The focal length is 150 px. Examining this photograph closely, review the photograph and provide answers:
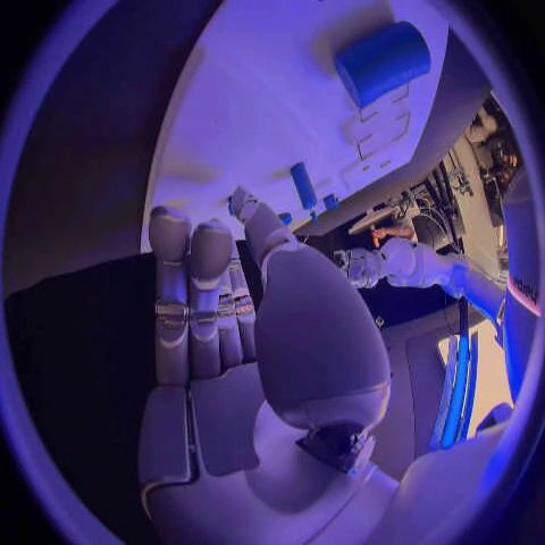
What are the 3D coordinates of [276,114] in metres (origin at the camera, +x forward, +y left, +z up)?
(0.085, -0.005, 0.088)

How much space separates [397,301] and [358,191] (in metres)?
2.931

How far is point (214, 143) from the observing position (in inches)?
3.34

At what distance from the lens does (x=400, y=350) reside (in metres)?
1.807

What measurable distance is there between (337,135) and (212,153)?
126mm

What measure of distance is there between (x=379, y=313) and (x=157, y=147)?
320.0cm

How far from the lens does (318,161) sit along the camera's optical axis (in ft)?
0.522

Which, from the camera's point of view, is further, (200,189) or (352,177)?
(352,177)

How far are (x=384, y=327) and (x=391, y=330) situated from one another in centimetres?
14.9

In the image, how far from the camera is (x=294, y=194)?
21.5cm

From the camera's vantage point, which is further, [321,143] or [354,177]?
[354,177]

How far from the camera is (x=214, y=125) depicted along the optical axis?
73mm

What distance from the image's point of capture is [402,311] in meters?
2.149

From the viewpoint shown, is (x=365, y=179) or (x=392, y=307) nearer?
(x=365, y=179)

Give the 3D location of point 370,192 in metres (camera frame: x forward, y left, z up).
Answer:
(0.360, -0.293, 0.183)

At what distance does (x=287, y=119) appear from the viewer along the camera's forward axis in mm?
93

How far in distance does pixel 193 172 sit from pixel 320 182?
180 mm

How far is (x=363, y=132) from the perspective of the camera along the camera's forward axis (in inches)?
4.25

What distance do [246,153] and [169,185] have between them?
0.064 metres

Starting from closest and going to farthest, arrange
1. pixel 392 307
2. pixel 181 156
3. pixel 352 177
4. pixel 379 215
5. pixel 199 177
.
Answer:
1. pixel 181 156
2. pixel 199 177
3. pixel 352 177
4. pixel 379 215
5. pixel 392 307

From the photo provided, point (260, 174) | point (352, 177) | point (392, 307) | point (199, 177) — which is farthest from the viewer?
point (392, 307)

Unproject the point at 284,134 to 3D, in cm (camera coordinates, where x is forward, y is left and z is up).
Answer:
(10.6, -1.3, 9.0)

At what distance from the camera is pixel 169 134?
62mm
